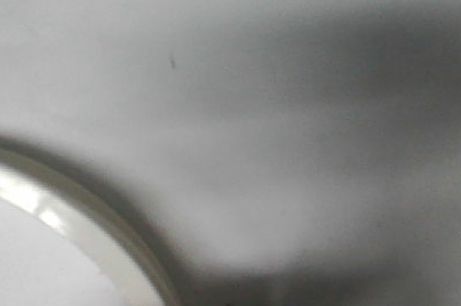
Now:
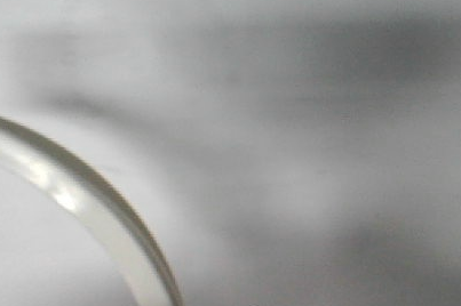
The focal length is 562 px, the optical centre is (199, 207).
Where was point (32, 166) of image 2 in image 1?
moved
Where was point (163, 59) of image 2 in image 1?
out of view
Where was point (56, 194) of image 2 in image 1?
moved
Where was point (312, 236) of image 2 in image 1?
out of view
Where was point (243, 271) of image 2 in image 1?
out of view
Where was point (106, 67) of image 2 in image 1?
out of view
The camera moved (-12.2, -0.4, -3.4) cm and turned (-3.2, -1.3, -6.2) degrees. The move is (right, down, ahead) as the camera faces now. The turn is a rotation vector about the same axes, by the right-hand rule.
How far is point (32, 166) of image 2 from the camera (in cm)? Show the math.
Same point in image 1: it moved, so can't triangulate
Depth ≈ 9.8 cm
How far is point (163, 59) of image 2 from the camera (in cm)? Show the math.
Same point in image 1: out of view, so can't triangulate
Depth ≈ 15.4 cm
